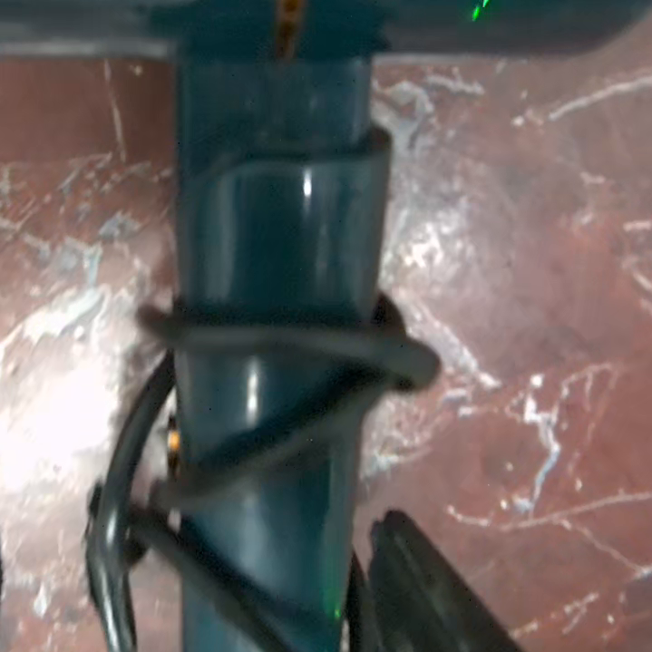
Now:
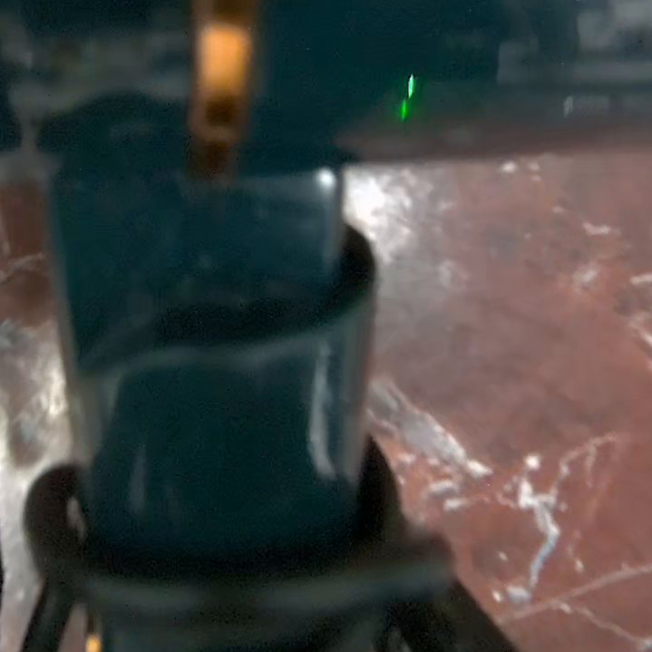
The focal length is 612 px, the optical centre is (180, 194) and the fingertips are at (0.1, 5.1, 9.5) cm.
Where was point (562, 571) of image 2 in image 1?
[563, 488]
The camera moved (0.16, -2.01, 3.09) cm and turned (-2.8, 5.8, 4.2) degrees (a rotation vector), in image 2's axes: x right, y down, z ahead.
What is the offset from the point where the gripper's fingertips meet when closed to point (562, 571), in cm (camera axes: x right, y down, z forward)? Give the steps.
Same point in image 1: (563, 488)
Lens distortion: small
With the camera's turn undone = (563, 488) rotated by (2.8, -5.8, -4.2) degrees = (493, 413)
Disparity in y = 413 − 571 = -158 px
Pixels from centre = 413 − 194 = 219 px
Depth = (focal length × move down − pixels from centre × move ahead) / disparity = (612 × (-2.01) − 219 × 3.09) / (-158) = (-1230.12 − 676.71) / (-158) = -1906.83 / (-158) = 12.1 cm
Right of the camera ≈ 7.6 cm
Down from the camera ≈ 7.0 cm
From the fingertips = (right, down, depth) − fingertips = (7.6, 7.0, 12.1) − (0.1, 5.1, 9.5) = (7.5, 1.9, 2.6) cm
Between the fingers? no
